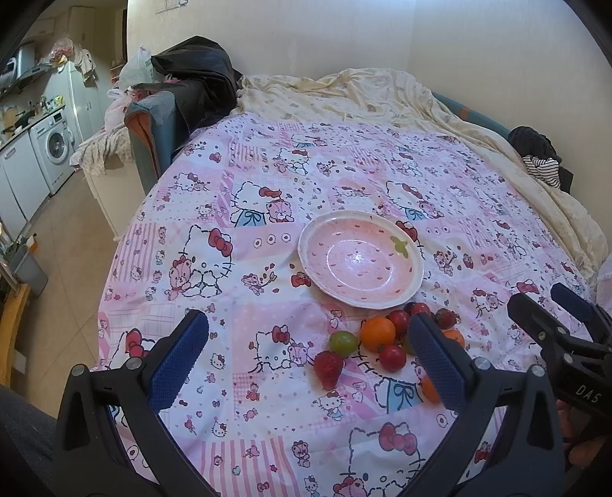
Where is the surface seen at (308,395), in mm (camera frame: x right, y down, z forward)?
(1, 155, 208)

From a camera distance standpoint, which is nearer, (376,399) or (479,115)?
(376,399)

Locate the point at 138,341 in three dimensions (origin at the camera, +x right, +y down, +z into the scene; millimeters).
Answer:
(-191, 109, 199)

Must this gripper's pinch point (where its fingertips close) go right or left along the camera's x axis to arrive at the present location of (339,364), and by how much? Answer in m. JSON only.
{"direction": "right", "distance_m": 0.033}

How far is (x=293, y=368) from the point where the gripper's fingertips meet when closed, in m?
0.14

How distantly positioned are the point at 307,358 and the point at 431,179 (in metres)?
0.56

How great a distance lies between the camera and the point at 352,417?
0.18 m

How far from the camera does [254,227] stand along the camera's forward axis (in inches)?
14.86

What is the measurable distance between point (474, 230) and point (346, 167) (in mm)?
344

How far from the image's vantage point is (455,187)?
0.55m

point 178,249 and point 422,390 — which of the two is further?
point 178,249

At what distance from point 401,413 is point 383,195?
40.7 centimetres

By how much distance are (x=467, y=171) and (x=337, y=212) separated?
1.966 feet

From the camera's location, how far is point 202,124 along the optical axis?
2.757ft

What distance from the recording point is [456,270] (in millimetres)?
359

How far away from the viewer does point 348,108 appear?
1069mm

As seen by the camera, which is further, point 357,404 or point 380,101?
point 380,101

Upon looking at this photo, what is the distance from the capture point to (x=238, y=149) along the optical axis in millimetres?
531

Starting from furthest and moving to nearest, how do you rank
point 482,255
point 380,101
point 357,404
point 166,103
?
point 380,101 → point 166,103 → point 482,255 → point 357,404

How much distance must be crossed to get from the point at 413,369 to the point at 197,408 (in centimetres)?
24.4

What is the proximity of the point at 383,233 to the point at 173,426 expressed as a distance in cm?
42.0

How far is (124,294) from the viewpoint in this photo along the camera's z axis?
9.92 inches

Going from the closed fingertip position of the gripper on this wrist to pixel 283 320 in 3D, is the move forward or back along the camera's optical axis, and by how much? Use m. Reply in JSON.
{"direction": "forward", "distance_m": 0.133}

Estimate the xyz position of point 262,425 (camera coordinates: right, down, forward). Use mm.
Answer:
(-43, 171, 173)

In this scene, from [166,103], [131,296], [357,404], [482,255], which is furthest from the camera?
[166,103]

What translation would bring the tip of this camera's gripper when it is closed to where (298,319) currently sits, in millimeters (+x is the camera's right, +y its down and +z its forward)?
(-11, 53, 142)

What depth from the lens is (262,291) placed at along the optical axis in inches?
11.78
